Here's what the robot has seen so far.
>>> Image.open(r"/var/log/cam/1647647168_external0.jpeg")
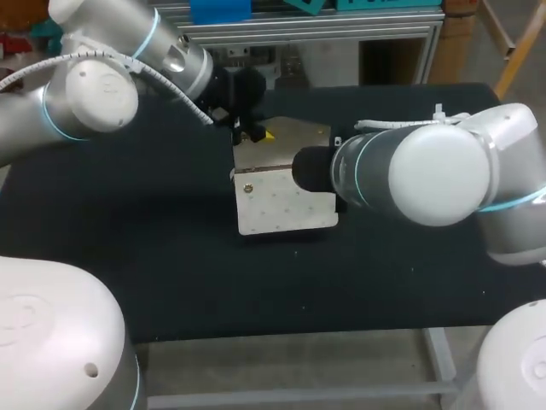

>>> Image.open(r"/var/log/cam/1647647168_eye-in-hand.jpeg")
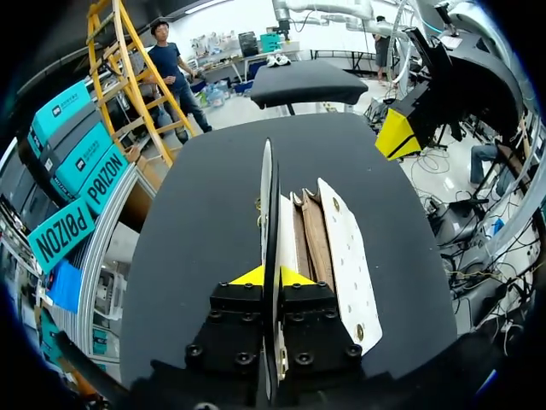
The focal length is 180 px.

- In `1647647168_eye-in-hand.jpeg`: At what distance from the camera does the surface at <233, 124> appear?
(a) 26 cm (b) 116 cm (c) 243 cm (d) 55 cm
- (c)
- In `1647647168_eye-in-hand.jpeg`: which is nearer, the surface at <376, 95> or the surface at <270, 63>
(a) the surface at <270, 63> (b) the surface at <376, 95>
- (a)
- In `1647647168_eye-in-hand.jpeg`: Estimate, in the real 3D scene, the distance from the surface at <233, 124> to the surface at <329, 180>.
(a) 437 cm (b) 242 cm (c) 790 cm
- (b)
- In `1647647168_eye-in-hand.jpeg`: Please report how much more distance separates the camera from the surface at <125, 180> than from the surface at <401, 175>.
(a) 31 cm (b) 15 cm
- (a)
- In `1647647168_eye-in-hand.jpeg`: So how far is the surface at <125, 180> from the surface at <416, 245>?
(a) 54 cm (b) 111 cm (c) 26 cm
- (b)
